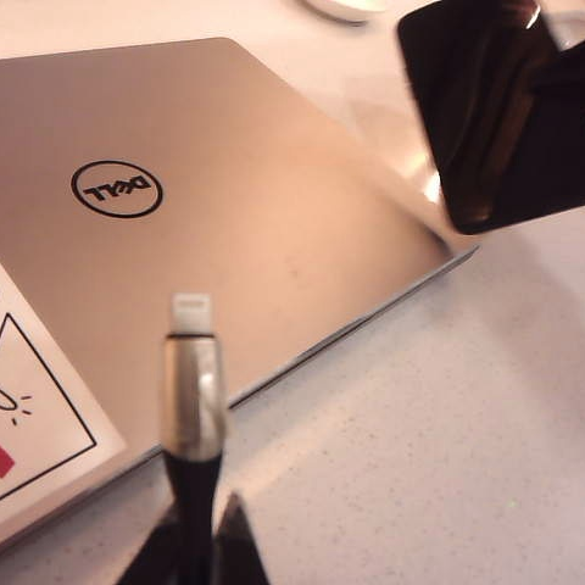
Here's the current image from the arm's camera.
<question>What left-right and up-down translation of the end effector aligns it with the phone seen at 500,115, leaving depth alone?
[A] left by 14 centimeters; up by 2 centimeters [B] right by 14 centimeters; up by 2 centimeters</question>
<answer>[B]</answer>
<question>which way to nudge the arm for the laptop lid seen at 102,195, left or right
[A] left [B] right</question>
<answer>[A]</answer>
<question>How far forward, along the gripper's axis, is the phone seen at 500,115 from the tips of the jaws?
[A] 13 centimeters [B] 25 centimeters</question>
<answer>[B]</answer>
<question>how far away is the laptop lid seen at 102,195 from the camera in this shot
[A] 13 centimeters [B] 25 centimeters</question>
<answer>[B]</answer>
